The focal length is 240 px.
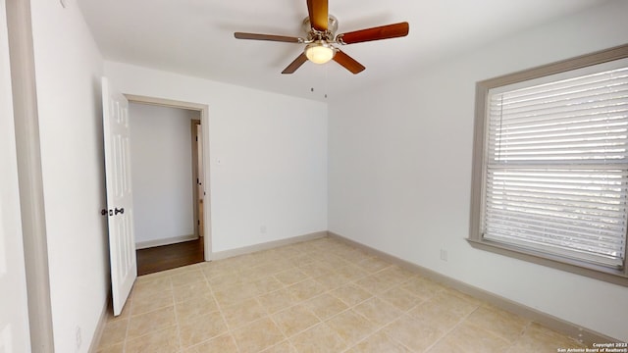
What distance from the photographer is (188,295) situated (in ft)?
7.79

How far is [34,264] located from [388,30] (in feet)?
7.05

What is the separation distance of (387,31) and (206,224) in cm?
297

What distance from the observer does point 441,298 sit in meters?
2.33

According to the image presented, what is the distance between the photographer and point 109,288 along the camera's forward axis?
2260 mm

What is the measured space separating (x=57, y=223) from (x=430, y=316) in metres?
2.65

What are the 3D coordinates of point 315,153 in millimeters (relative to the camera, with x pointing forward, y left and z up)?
(4113, -25, 399)

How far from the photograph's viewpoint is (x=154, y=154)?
12.4ft

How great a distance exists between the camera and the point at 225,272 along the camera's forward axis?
113 inches

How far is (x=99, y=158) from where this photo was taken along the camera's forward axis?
209 cm

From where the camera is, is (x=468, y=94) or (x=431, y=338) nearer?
(x=431, y=338)

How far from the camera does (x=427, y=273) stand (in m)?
2.74

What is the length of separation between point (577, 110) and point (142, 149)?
5.01 m

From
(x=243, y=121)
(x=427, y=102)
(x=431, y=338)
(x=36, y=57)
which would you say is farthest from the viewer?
(x=243, y=121)

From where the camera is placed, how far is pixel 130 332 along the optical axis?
1850 mm

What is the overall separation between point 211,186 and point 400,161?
8.20 feet

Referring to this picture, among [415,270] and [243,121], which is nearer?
[415,270]

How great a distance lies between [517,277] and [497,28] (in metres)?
2.10

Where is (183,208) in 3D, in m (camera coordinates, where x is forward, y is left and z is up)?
(4.07, 2.22, -0.55)

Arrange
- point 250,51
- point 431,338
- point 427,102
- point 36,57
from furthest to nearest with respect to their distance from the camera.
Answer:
point 427,102, point 250,51, point 431,338, point 36,57

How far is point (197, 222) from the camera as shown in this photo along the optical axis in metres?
4.17

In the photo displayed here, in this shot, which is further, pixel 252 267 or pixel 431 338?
pixel 252 267

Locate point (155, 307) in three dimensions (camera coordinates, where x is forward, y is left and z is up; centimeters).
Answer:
(218, 145, -120)
